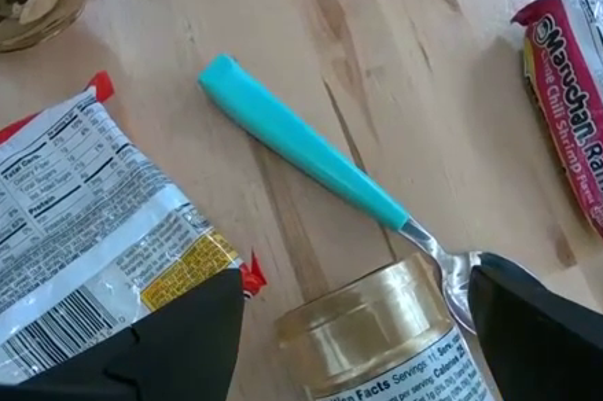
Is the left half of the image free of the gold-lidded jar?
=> Yes.
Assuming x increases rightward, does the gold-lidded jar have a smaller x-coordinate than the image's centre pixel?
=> No.
